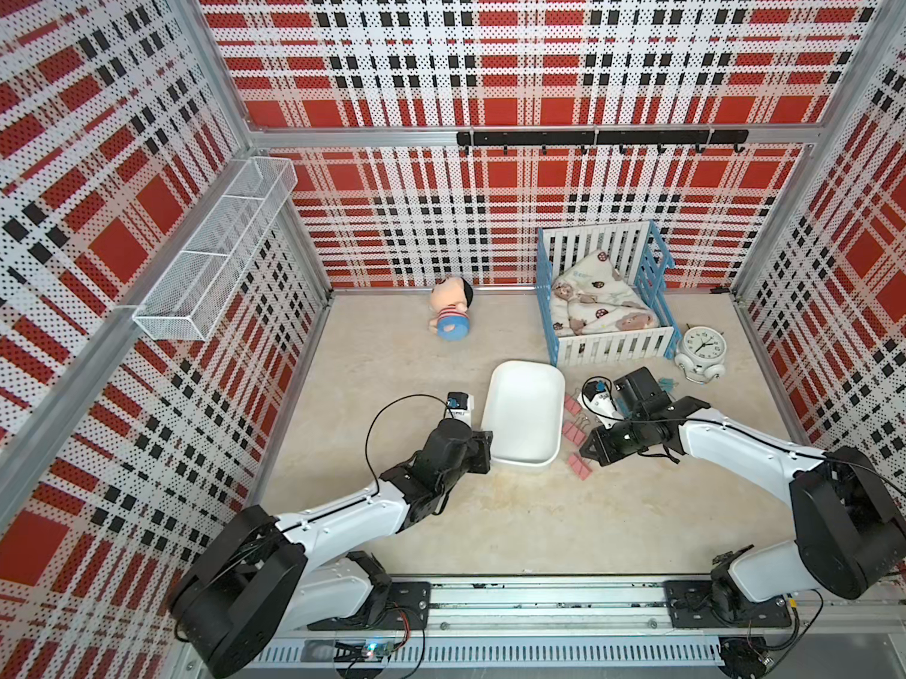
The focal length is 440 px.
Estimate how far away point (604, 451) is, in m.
0.761
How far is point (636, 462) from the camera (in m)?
0.923
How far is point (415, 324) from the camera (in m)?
1.147
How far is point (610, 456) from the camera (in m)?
0.761
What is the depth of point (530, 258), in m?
1.236
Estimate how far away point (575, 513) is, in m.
0.855
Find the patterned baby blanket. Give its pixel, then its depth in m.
(590, 297), 1.192 m
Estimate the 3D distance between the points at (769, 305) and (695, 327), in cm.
25.0
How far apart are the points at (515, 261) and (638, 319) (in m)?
0.391
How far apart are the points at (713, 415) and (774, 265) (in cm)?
71.0
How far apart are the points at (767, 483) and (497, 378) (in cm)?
58.6
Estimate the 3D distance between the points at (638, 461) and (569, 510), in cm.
18.1
